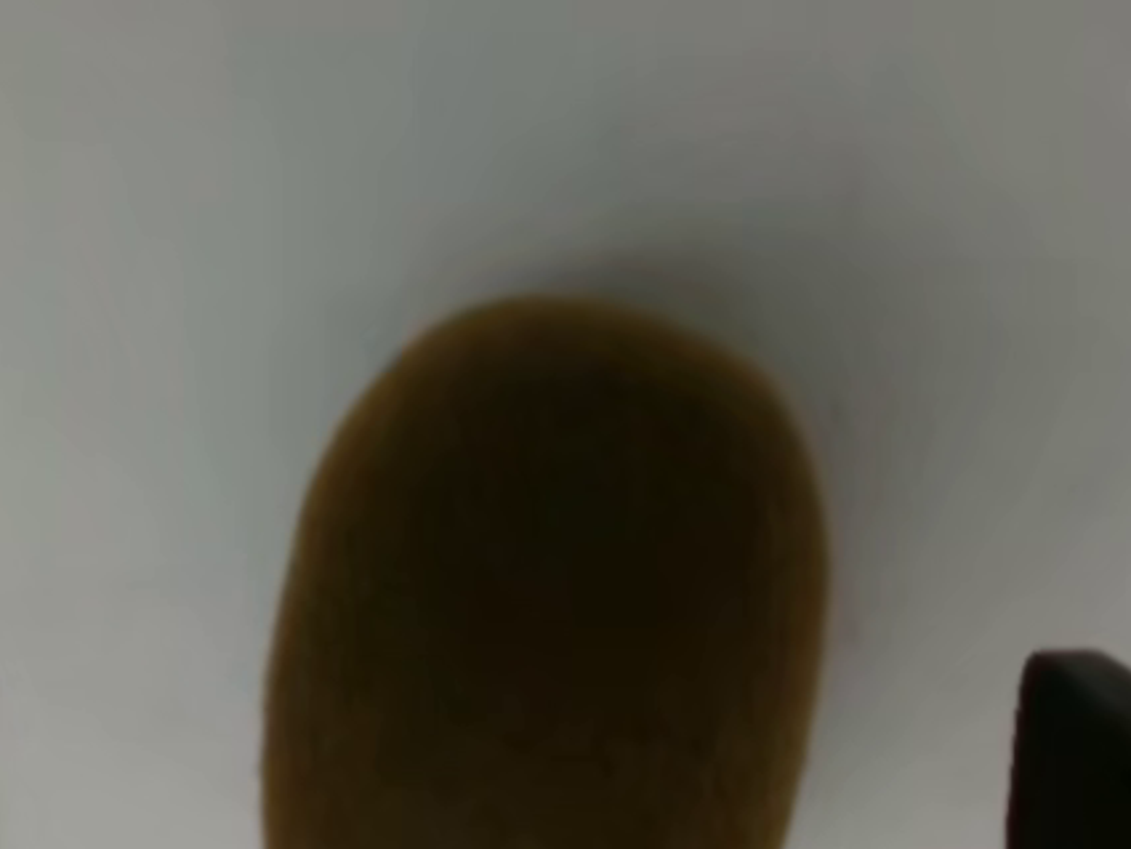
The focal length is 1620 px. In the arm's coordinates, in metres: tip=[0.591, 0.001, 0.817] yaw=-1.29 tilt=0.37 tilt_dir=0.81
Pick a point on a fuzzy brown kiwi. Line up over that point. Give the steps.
Fuzzy brown kiwi: at (541, 690)
Spot straight below the gripper: (539, 514)
Error right in the picture ≈ 0.002 m
Error up in the picture ≈ -0.013 m
Picture right, in the arm's axes = (cos(yaw), sin(yaw)) = (cos(-1.29), sin(-1.29)) = (0.277, -0.961)
Picture up, in the arm's axes = (-sin(yaw), cos(yaw)) = (0.961, 0.277)
Move = error right × picture right + error up × picture up = 0.002 × (0.277, -0.961) + (-0.013) × (0.961, 0.277) = (-0.012, -0.006) m
Target = tip + move = (0.591, 0.001) + (-0.012, -0.006) = (0.579, -0.005) m
Distance to move = √((-0.012)² + (-0.006)²) = 0.013 m
Lined up before moving (within 0.02 m)? 0.013 < 0.02, so yes
